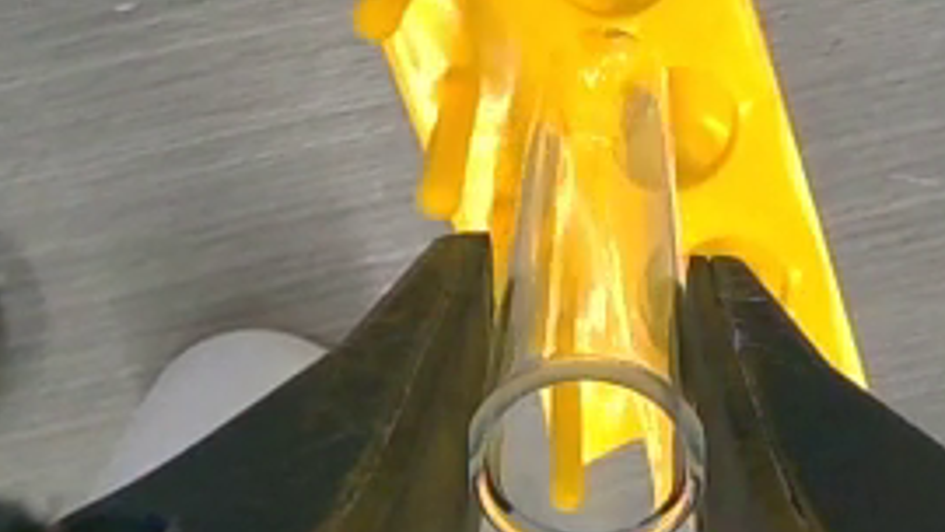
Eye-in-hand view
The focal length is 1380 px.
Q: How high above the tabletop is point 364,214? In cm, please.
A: 0.0
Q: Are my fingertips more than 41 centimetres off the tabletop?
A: no
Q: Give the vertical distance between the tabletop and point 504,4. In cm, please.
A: 9.0
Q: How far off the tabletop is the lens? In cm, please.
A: 31.2
